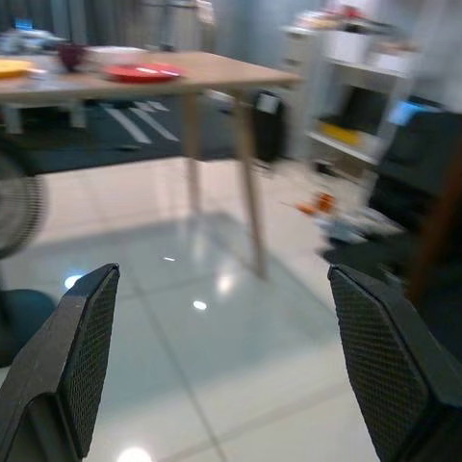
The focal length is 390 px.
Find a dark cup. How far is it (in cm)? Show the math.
Pixel: (70, 53)
Edges: (59, 57), (83, 57)
Size in pixels = 83 − 59 = 24 px
Physical size ≈ 6.2 cm
Depth = focal length × physical size ÷ size in pixels = 390 × 6.2 ÷ 24 = 100.8 cm
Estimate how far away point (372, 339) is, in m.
0.084
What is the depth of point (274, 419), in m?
0.919
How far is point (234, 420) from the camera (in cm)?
91.8
